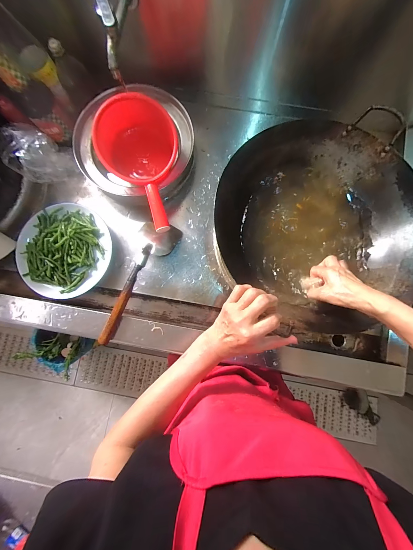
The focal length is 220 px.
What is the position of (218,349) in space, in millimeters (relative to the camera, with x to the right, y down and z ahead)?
(19, 123, 368)

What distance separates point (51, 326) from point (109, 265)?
19.8 centimetres

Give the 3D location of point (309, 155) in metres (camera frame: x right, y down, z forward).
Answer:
(0.236, -0.274, 0.510)

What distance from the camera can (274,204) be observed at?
51.9 centimetres

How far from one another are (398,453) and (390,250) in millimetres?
1306

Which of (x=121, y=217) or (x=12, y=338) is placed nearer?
(x=121, y=217)

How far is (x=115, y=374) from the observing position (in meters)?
1.279

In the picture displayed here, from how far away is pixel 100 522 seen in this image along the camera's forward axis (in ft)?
0.662

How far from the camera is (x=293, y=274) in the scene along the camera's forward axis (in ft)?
1.618

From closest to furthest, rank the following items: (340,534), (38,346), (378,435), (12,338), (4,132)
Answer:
(340,534) < (4,132) < (38,346) < (378,435) < (12,338)

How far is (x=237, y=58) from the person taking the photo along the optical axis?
949 millimetres

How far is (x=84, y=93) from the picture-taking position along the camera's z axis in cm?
55.1

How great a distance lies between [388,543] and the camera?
6.31 inches

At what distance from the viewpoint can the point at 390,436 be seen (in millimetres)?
1152

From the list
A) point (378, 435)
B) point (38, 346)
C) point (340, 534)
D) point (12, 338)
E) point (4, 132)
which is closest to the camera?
point (340, 534)

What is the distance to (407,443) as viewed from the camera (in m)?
1.143

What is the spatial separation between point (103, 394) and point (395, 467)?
1586mm

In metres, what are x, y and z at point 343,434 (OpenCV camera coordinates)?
(0.737, 0.858, 1.198)

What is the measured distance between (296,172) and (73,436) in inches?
65.70

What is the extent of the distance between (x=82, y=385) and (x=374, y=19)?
5.886 ft

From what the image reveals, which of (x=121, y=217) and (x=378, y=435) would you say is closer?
(x=121, y=217)

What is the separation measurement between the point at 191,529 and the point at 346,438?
57.25 inches

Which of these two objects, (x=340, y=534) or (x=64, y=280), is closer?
(x=340, y=534)
